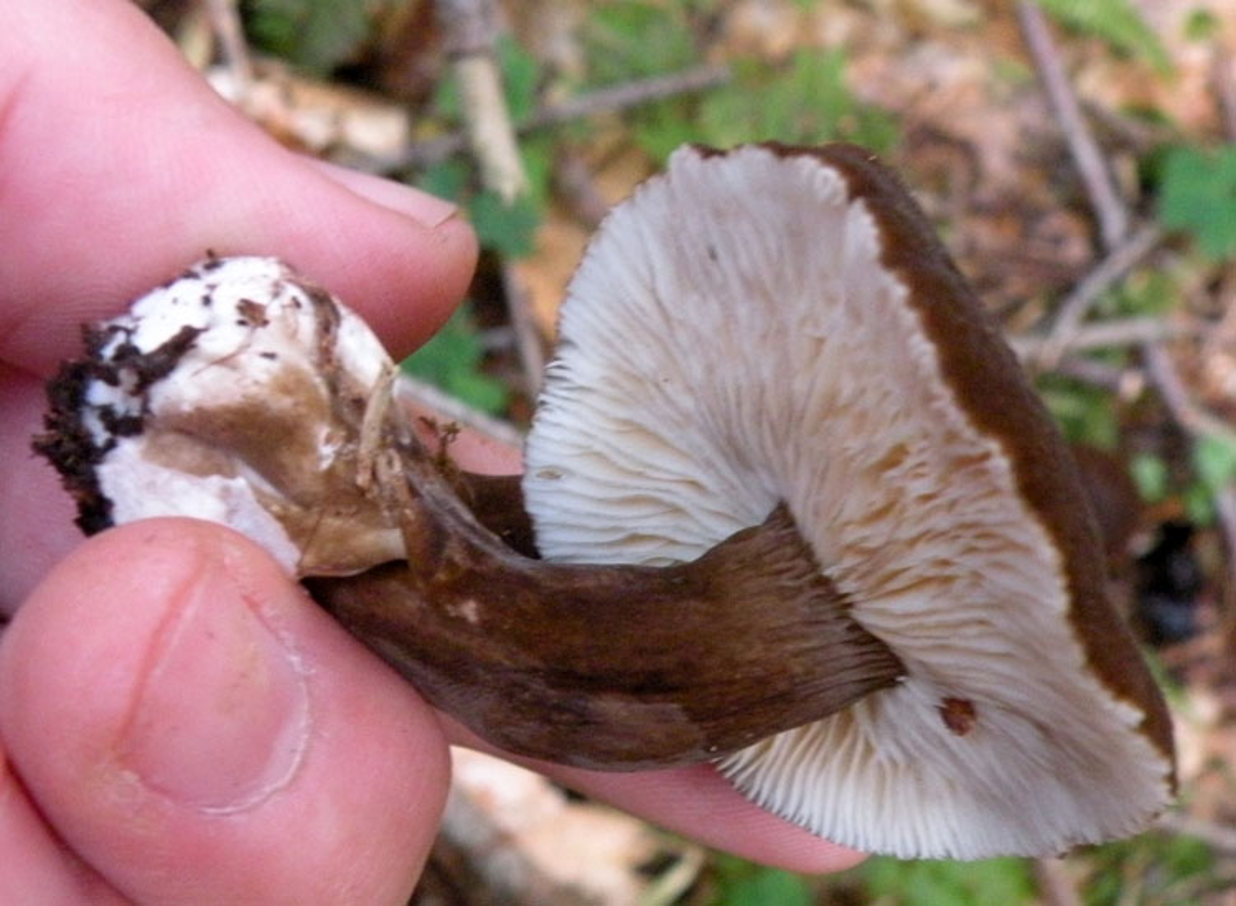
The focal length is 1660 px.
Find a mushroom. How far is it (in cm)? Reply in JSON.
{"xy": [697, 516], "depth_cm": 9.9}
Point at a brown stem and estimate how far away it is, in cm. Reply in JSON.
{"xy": [608, 636], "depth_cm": 9.3}
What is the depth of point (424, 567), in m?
0.093
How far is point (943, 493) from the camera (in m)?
0.081
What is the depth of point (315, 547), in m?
0.093
